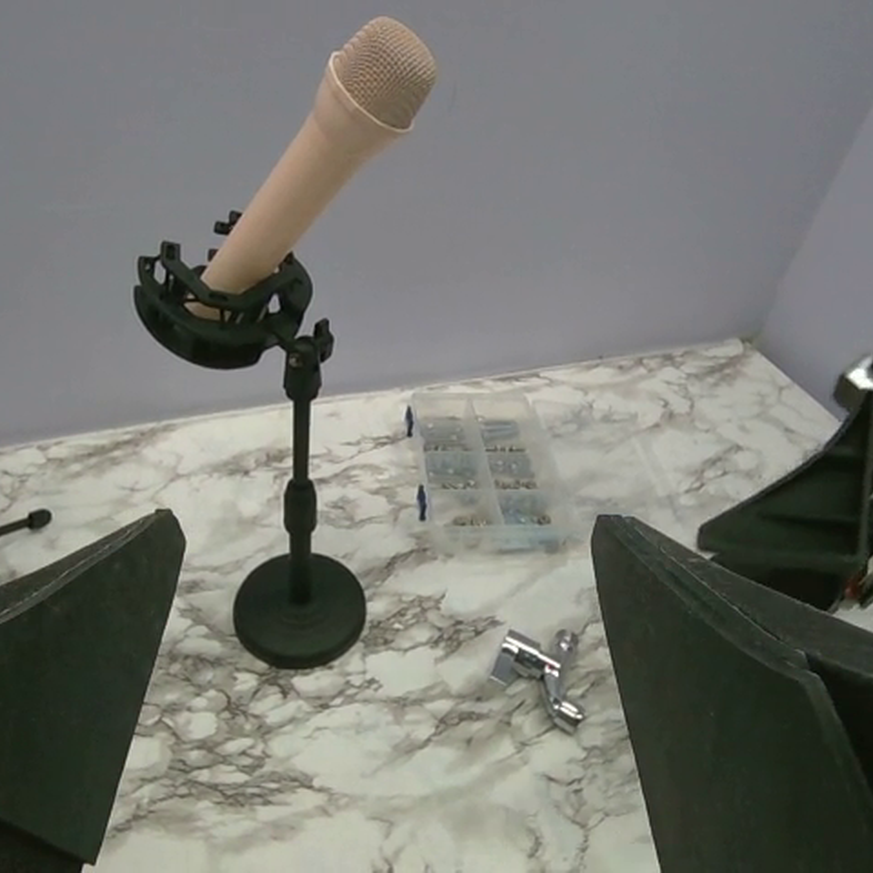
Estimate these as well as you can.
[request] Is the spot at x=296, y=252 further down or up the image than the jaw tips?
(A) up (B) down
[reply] (A) up
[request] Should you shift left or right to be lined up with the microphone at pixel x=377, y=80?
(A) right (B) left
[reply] (B) left
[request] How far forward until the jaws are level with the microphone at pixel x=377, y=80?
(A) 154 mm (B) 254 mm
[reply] (B) 254 mm
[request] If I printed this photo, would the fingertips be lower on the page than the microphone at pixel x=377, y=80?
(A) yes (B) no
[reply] (A) yes
